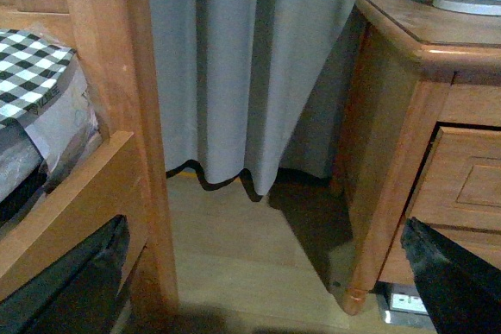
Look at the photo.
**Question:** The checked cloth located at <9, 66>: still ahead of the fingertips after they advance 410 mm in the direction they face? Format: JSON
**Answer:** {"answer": false}

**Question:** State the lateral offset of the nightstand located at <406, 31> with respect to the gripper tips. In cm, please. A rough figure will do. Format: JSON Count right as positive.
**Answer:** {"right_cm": 19}

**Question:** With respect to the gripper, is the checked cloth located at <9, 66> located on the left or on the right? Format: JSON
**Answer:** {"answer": "left"}

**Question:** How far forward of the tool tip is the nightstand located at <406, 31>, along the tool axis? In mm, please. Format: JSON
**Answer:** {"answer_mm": 340}

